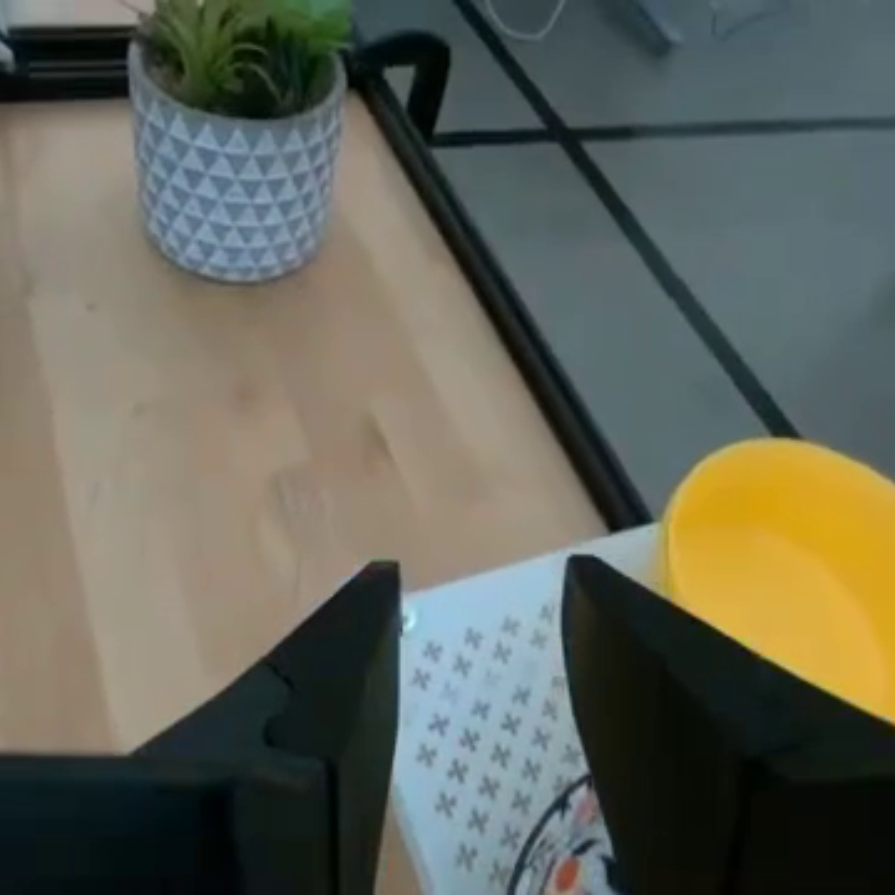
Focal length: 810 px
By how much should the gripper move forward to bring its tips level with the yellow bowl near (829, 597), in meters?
0.176 meters
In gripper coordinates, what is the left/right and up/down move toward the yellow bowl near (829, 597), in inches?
6.2 inches right; 4.2 inches down
